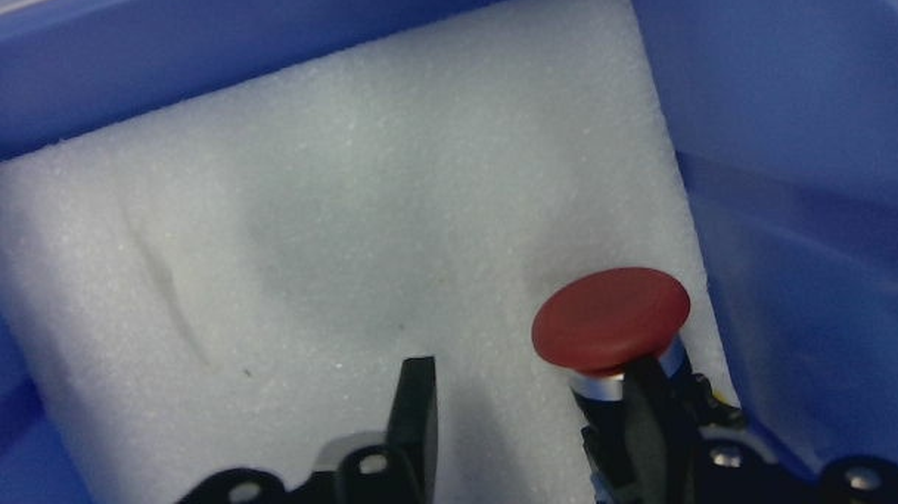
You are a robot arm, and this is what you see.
> whats the distance to the foam at (230, 260) from the gripper fingers
Use metres. Tell me briefly.
Estimated at 0.081m.
> the blue plastic bin at (791, 11) less than 0.2m from the end effector fingertips
Reply YES or NO.
YES.
